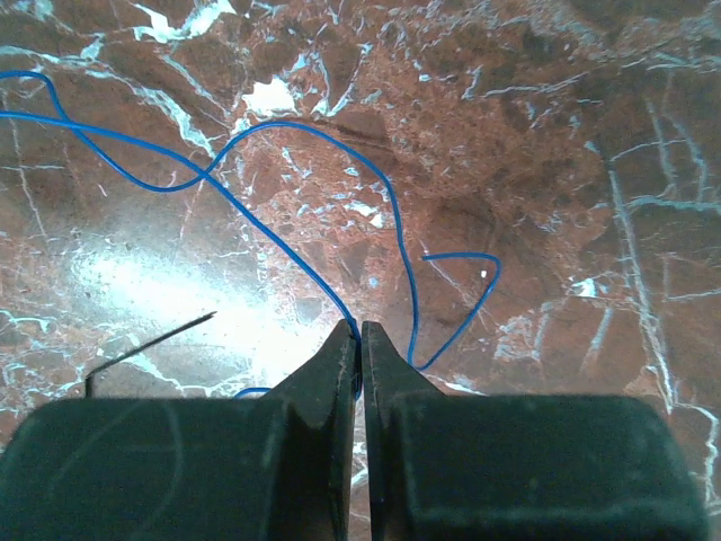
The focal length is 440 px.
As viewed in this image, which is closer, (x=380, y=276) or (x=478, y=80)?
(x=478, y=80)

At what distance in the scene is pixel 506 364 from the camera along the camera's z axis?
22.7 centimetres

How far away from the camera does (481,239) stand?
0.677 ft

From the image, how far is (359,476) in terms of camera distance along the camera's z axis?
24.9 centimetres

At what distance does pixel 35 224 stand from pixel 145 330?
70 millimetres

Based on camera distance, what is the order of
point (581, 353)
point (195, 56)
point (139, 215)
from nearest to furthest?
point (195, 56) < point (139, 215) < point (581, 353)

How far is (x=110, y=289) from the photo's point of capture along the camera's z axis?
0.705 ft

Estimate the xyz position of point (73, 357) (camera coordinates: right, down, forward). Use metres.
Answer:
(-0.150, 0.044, 0.227)

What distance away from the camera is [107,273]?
212 millimetres

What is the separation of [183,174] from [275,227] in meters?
0.047

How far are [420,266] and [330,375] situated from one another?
0.411 ft

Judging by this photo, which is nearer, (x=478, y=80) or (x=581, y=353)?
(x=478, y=80)

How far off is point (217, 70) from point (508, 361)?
19.3cm

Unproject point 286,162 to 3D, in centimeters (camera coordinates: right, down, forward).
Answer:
(-3.4, -4.9, 19.6)

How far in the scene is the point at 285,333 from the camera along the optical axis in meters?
0.222

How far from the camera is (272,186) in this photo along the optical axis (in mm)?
199

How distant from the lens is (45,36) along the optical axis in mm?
180

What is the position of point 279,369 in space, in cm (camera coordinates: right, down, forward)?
(-4.3, 4.9, 22.8)

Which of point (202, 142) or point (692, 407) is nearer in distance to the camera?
point (202, 142)

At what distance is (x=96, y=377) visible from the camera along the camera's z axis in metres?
0.231

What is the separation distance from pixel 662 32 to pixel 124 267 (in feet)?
0.846

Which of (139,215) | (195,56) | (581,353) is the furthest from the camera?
(581,353)

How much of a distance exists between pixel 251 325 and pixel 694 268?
0.713 ft
